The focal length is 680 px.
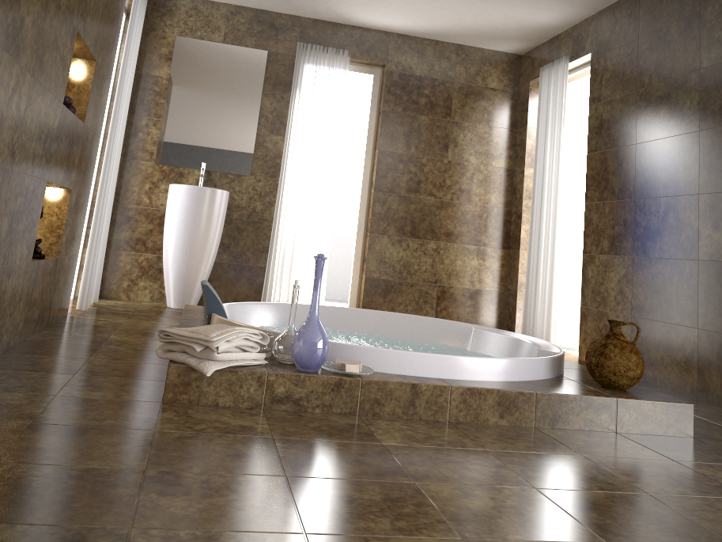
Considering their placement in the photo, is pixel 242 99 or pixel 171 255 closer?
pixel 171 255

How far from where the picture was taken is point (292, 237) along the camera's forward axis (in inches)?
224

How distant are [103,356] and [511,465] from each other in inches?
70.8

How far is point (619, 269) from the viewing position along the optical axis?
451cm

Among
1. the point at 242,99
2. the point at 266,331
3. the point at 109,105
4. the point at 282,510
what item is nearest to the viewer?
the point at 282,510

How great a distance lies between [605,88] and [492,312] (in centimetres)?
222

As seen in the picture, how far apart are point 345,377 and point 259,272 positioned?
10.5ft

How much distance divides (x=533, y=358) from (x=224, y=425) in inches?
53.2

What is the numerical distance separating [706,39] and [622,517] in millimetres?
2966

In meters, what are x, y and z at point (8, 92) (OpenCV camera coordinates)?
(-1.20, -0.59, 2.24)

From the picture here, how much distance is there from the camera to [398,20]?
548 cm

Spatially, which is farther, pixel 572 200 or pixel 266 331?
pixel 572 200

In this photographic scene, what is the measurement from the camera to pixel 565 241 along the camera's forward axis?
586 centimetres

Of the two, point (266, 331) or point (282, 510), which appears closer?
point (282, 510)

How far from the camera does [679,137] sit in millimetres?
3945

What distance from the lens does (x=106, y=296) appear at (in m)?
5.41

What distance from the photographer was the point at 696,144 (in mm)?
3809

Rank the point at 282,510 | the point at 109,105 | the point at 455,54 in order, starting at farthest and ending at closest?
the point at 455,54 → the point at 109,105 → the point at 282,510

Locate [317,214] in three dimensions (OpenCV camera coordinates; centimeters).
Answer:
(-36, -46, 570)

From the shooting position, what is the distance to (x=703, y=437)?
2887 millimetres

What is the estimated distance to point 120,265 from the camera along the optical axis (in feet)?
17.8

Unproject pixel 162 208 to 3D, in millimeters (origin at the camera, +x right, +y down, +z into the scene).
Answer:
(-1578, -489, 5454)

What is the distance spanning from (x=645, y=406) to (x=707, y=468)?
16.5 inches
